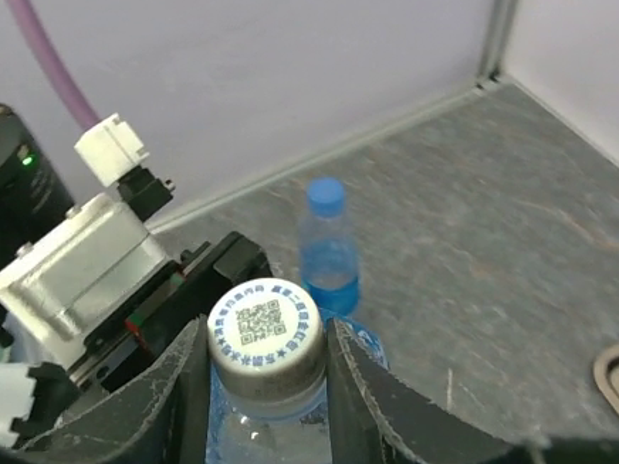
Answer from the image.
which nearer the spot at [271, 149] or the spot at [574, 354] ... The spot at [574, 354]
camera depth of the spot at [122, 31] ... 0.608m
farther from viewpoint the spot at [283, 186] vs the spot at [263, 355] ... The spot at [283, 186]
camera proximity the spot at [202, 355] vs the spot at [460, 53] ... The spot at [202, 355]
